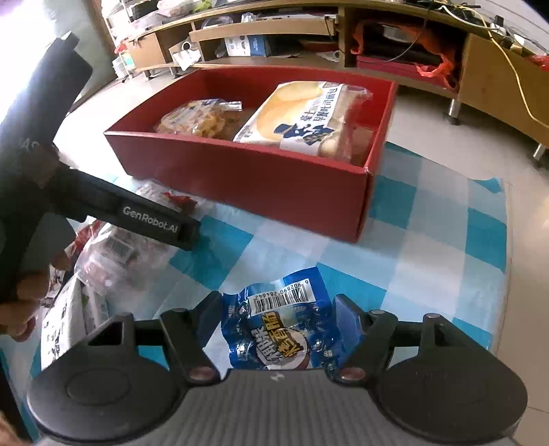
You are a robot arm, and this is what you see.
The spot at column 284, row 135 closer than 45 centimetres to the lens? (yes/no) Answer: Yes
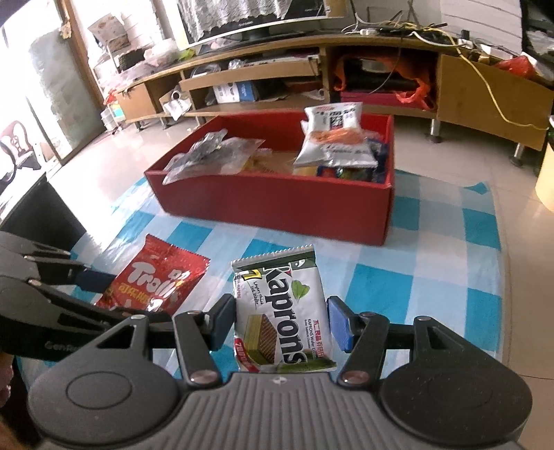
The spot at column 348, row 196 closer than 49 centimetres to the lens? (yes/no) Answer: Yes
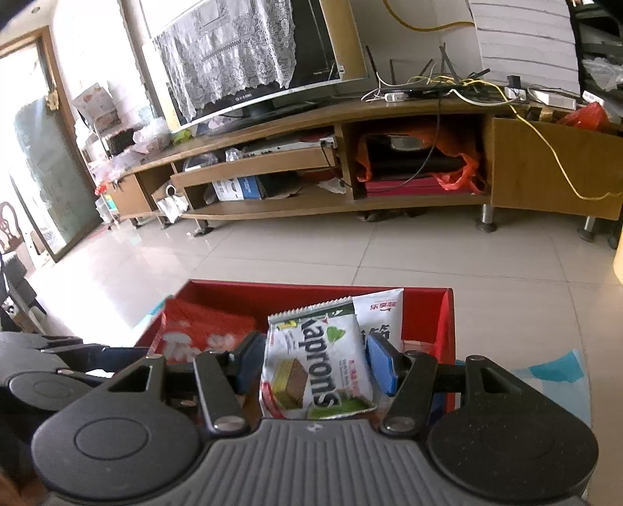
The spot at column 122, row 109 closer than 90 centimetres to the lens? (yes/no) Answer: No
